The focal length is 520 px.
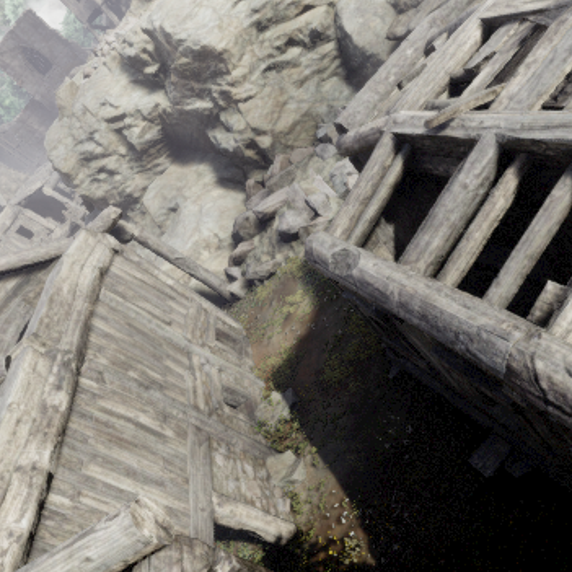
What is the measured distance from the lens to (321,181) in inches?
589

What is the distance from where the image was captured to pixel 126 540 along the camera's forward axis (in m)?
3.71

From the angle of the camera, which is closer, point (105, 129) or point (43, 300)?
point (43, 300)

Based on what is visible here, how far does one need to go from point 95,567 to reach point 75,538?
0.93 feet

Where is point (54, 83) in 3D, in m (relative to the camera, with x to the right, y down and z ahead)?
(-22.60, -19.61, 55.88)

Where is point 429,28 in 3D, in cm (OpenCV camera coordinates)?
(270, -470, 997)

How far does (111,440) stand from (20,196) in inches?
1229

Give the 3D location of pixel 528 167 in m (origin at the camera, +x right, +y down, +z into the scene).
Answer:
(2.64, -1.27, 5.60)

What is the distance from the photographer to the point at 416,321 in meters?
5.22

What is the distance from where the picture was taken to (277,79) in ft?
57.2

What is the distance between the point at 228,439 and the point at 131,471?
8.23 ft

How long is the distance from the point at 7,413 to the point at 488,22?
8.59m

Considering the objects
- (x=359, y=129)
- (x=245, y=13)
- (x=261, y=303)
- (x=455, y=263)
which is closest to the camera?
(x=455, y=263)

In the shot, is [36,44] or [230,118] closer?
[230,118]

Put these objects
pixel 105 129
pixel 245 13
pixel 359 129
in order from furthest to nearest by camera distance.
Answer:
pixel 105 129 > pixel 245 13 > pixel 359 129

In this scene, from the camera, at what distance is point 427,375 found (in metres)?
8.44

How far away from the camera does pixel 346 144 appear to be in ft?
32.5

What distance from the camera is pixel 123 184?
21473mm

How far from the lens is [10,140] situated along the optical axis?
267ft

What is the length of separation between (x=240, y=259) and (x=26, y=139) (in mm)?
51708

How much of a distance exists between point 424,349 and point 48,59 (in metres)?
58.5

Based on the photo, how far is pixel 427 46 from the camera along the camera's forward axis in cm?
985

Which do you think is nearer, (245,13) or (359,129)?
(359,129)
